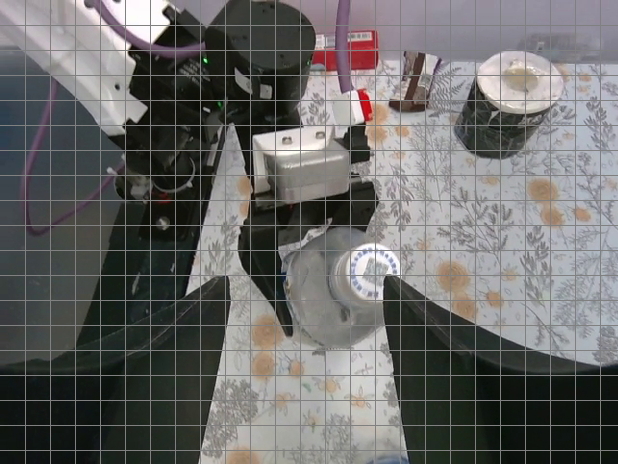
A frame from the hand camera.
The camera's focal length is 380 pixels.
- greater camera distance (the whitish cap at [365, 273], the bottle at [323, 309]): the bottle
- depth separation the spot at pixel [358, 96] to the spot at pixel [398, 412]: 20.3 cm
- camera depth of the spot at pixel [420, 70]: 59.3 cm
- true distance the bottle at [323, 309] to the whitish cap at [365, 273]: 4.4 cm
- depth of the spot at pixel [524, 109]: 44.6 cm
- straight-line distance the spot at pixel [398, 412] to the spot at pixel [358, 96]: 34.5 cm
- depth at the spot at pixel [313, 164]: 20.0 cm
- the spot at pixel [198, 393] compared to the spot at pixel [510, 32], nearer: the spot at pixel [198, 393]
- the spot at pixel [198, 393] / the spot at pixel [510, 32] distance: 73.4 cm
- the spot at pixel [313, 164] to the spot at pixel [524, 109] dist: 37.1 cm
